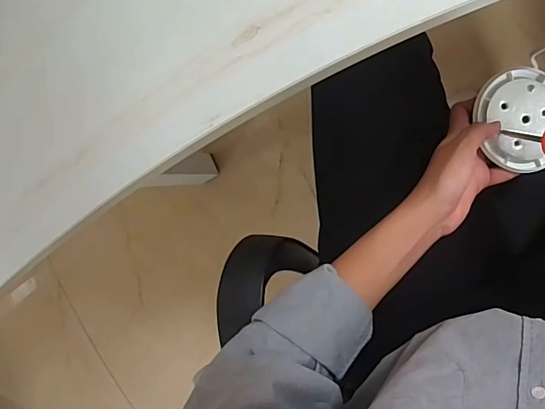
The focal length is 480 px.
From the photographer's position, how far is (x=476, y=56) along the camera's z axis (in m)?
0.838

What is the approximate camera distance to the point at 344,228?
515 millimetres

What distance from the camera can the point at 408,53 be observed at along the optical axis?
0.475m

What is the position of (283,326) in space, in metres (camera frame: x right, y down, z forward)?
(0.006, 0.102, 0.399)

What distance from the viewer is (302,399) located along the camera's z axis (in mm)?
359

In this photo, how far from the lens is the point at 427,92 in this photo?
1.611 ft

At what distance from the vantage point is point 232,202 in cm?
105.9

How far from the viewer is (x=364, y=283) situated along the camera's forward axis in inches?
16.34

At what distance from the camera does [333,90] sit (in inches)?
19.27

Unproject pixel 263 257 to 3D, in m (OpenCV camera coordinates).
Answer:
(-0.010, 0.053, 0.483)

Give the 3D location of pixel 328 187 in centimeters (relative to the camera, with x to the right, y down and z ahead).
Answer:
(6.0, -1.8, 51.4)

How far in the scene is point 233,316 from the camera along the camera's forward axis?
467mm
